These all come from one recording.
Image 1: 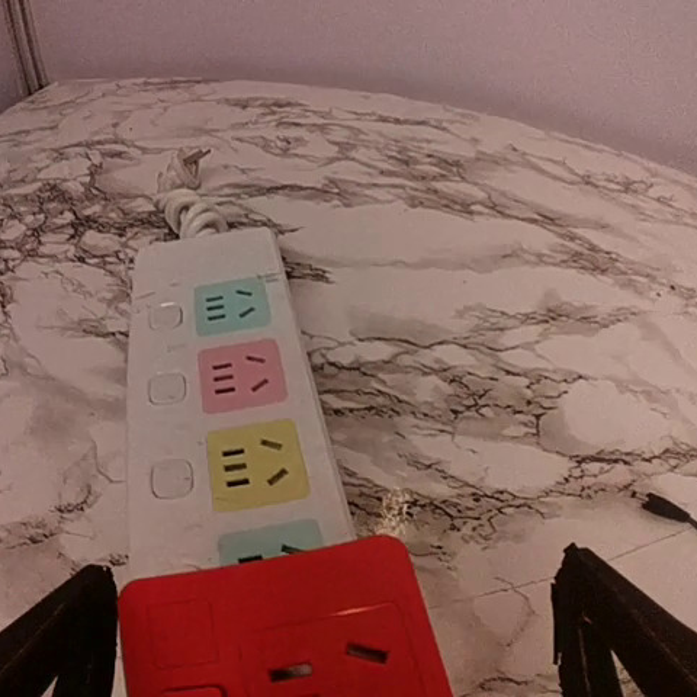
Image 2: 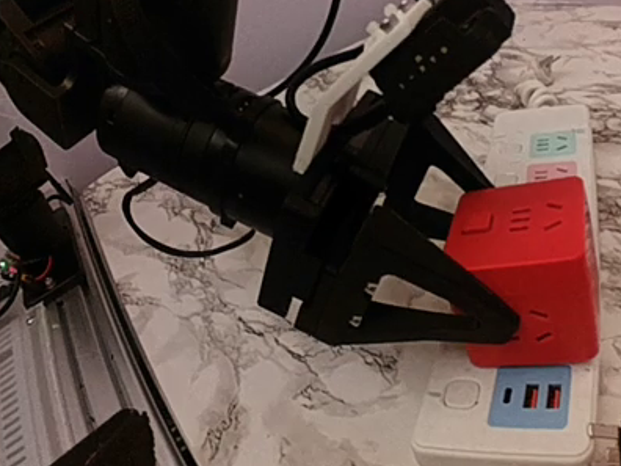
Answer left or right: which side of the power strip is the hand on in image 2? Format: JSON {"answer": "left"}
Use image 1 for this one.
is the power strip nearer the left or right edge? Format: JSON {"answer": "left"}
